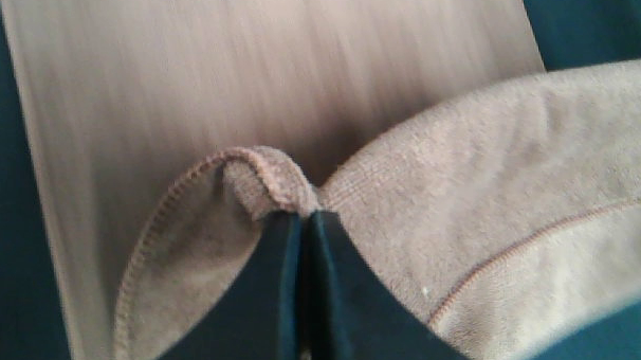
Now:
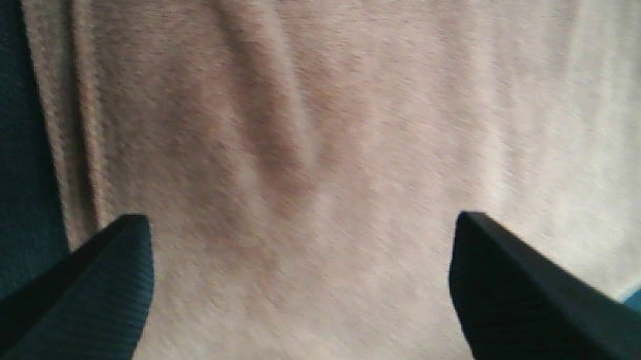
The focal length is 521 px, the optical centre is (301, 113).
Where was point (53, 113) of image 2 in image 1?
[12, 45]
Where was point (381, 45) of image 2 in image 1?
[262, 15]
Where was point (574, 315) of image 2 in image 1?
on the gripper
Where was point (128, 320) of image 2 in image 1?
on the gripper
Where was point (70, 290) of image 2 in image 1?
on the gripper
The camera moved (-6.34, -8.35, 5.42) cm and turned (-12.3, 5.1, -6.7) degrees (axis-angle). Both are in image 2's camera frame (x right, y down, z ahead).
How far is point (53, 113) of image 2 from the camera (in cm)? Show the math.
In image 1: (12, 45)
Lens distortion: small
With the camera's turn undone = (12, 45) rotated by (12.3, -5.1, 6.7) degrees = (-55, -123)
Parallax in y = -123 - 113 = -236 px
Pixels from centre = -123 - 113 = -236 px
Depth = (focal length * move down - pixels from centre * move ahead) / parallax = (521 * (-8.35) - (-236) * 5.42) / (-236) = (-4350.35 - (-1279.12)) / (-236) = -3071.23 / (-236) = 13.0 cm
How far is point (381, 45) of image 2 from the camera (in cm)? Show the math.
In image 1: (262, 15)
Lens distortion: small
With the camera's turn undone = (262, 15) rotated by (12.3, -5.1, 6.7) degrees = (230, -116)
Parallax in y = -116 - 45 = -161 px
Pixels from centre = -116 - 113 = -229 px
Depth = (focal length * move down - pixels from centre * move ahead) / parallax = (521 * (-8.35) - (-229) * 5.42) / (-161) = (-4350.35 - (-1241.18)) / (-161) = -3109.17 / (-161) = 19.3 cm
